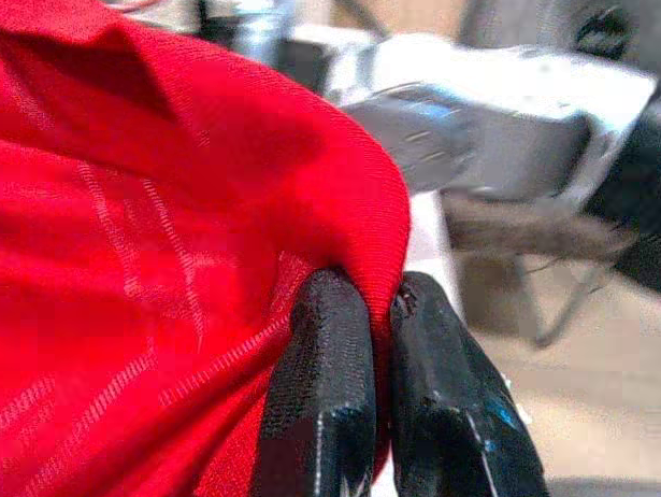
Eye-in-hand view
Q1. If you measured straight from point (188,439) to point (66,202) with a ruler, what would you get in inches? Roughly is fine.
A1. 3 in.

Q2. How much is the distance from point (180,311) to point (503,156) in inches? Roughly is fine.
A2. 5 in.

Q3. Can you measure point (271,250) to point (112,173) in inches? Roughly is fine.
A3. 2 in.

